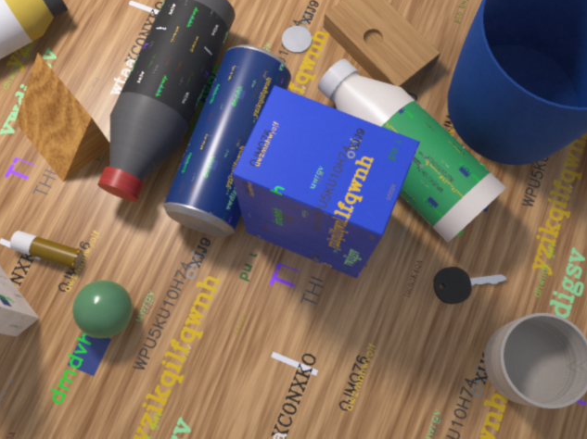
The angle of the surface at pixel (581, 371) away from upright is 1°.
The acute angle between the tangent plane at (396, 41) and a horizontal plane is 0°.
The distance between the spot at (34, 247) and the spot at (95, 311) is 77 mm.
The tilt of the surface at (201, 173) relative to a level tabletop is 8°.
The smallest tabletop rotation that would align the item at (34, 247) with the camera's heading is 75°.
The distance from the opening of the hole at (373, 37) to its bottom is 5 mm.
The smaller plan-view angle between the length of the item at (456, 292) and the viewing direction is 81°.
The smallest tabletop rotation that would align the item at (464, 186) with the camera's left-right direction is 48°.
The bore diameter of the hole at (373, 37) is 15 mm.
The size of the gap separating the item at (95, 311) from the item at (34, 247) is 22 mm.
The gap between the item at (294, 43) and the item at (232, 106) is 31 mm.
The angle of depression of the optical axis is 75°.
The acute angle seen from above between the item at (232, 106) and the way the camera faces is 17°.
